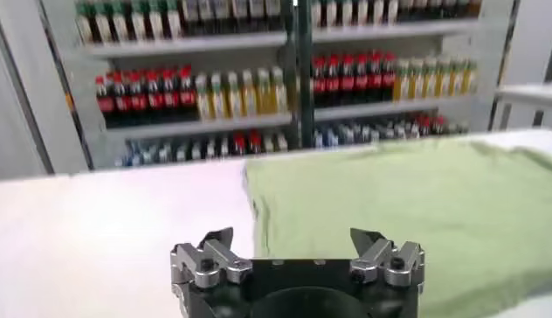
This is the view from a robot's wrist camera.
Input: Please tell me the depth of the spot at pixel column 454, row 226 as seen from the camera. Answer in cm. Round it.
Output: 34
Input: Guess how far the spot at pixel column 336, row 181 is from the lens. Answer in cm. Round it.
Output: 44
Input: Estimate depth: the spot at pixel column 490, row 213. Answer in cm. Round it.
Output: 35
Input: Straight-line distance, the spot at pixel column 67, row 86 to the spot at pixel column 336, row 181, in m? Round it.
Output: 1.21
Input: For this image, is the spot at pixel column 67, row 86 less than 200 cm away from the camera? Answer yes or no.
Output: yes
